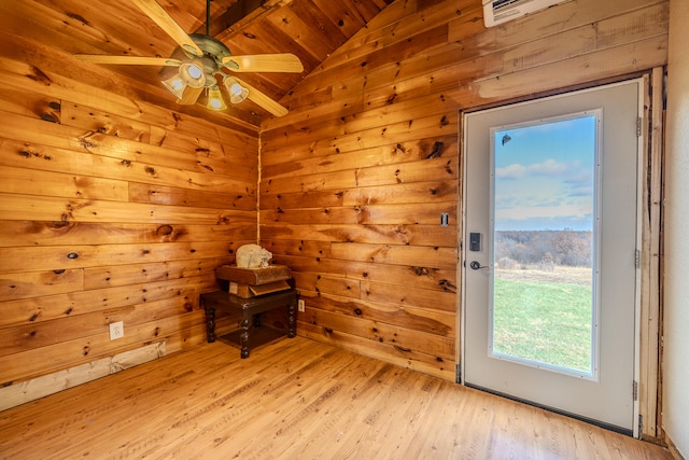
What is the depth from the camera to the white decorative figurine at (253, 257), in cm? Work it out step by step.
Opposite edges: (235, 256), (273, 256)
Actual size parallel to the image plane ≈ 36.9 cm
Size in pixels = 273 - 235 = 38 px
Focal length ≈ 290 px
Distance = focal length · actual size / size in pixels = 290 · 36.9 / 38 = 281.6 cm
